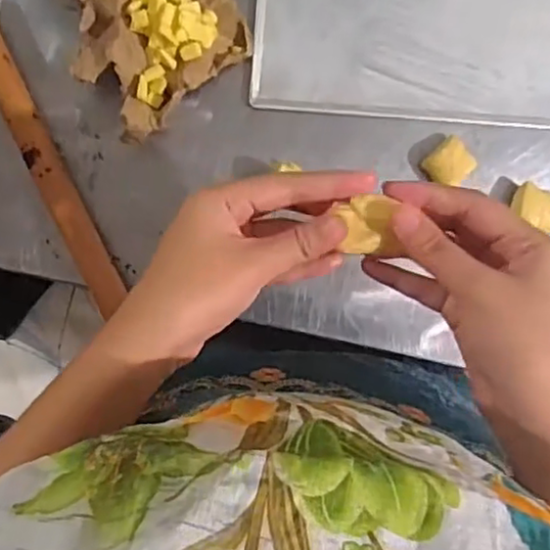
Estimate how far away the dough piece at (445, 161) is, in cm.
53.3
